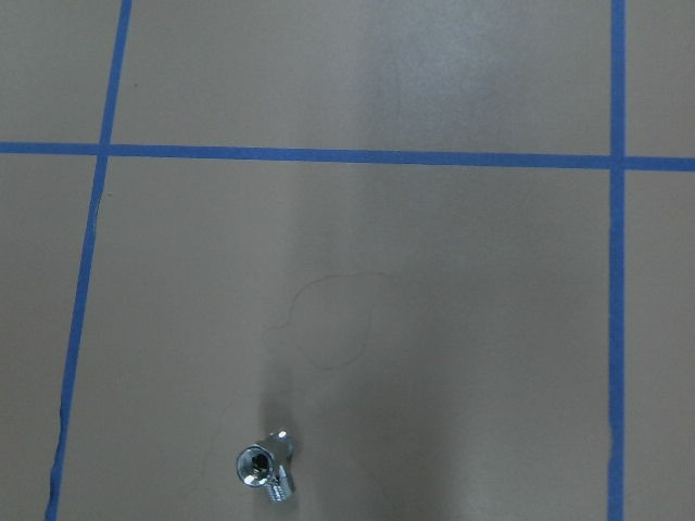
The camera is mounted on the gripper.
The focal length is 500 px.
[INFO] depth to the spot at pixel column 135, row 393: 38.5 cm
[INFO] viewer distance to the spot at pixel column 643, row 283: 34.4 cm
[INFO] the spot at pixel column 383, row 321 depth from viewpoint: 36.6 cm
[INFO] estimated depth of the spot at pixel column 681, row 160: 35.1 cm
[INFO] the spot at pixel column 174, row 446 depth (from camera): 37.5 cm
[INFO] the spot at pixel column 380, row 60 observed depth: 39.4 cm
